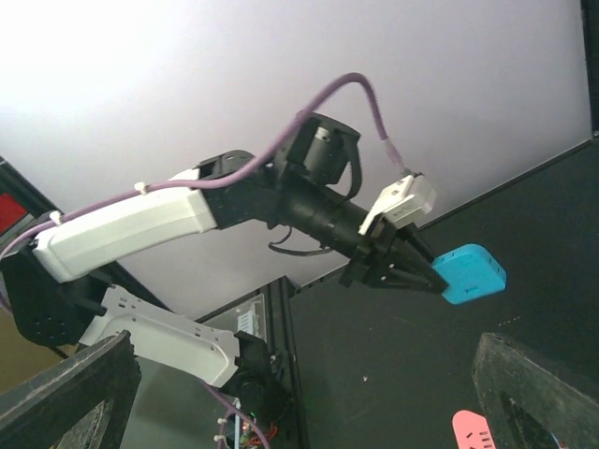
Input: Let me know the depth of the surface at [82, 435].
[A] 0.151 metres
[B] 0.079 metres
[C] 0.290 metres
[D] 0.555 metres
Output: [B]
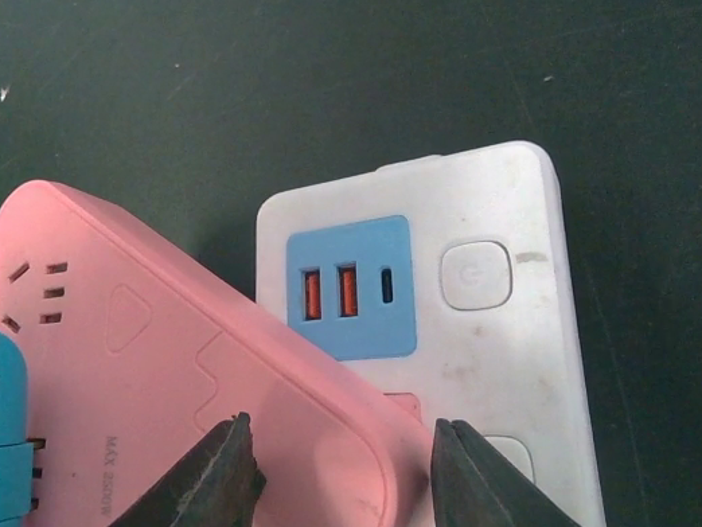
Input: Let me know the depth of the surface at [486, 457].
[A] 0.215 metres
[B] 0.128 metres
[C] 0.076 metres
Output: [C]
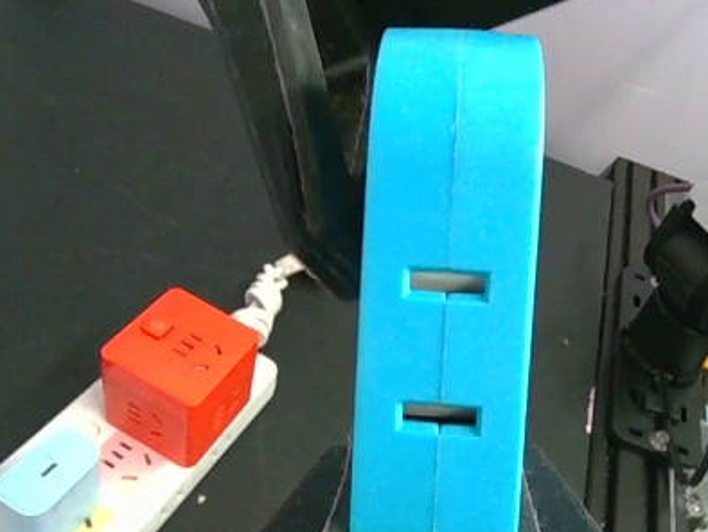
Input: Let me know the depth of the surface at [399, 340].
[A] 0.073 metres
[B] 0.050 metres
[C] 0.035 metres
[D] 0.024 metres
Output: [A]
